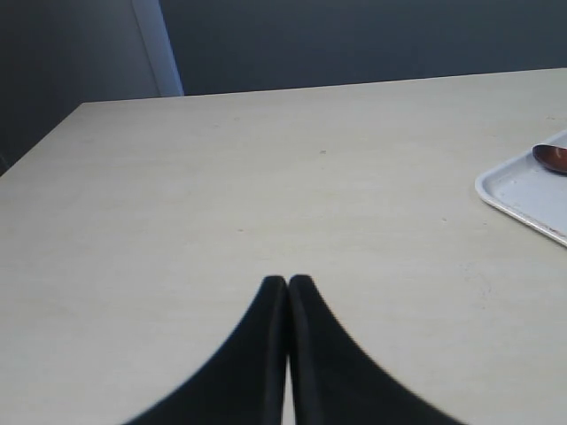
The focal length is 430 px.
How far do the fingertips need to slide left or right to match up with the dark reddish-brown spoon?
A. 0.267 metres left
B. 0.267 metres right
Answer:
B
Distance of the dark reddish-brown spoon from the lens?
A. 0.234 metres
B. 0.437 metres
Answer:
B
